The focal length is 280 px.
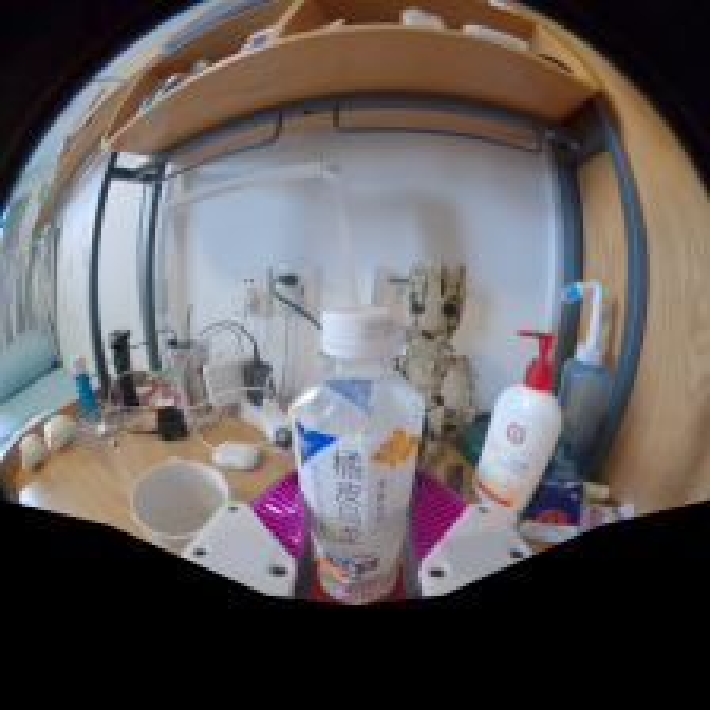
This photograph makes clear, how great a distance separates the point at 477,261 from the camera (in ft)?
1.306

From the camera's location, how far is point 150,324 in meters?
0.512

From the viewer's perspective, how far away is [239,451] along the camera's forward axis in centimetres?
31.2

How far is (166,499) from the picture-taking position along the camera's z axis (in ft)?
0.567

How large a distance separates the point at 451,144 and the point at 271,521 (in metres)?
0.533

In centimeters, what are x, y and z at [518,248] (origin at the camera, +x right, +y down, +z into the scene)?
(26.7, -17.3, 37.8)

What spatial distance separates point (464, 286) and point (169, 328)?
616 millimetres

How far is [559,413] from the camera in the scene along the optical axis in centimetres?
19.5

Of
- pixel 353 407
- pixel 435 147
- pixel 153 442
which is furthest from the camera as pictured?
pixel 435 147

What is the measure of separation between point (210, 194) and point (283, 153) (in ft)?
0.532

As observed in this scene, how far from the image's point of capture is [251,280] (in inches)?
18.44

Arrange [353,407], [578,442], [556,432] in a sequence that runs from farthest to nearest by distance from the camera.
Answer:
[578,442]
[556,432]
[353,407]

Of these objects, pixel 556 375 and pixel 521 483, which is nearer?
pixel 521 483

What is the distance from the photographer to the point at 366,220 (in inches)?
16.25

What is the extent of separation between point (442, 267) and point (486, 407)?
0.297 meters

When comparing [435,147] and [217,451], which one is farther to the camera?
[435,147]

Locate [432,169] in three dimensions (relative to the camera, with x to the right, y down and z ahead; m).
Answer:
(0.125, -0.304, 0.371)

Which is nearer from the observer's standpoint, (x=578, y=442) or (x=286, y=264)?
(x=578, y=442)

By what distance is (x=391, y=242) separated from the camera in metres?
0.415

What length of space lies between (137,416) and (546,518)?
627 mm

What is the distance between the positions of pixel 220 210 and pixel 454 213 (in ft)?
1.440

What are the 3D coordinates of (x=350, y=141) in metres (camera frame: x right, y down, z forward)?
(-0.011, -0.372, 0.378)

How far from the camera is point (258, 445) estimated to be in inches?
14.27
